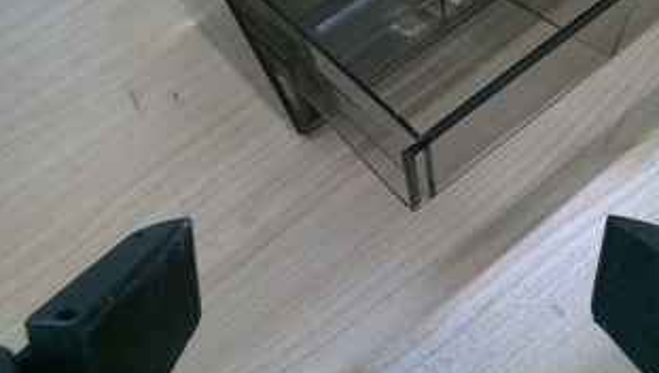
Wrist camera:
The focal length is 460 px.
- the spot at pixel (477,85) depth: 18.8cm
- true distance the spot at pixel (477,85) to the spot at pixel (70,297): 16.7cm
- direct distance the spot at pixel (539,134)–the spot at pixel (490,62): 4.3cm
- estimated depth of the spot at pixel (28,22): 35.8cm
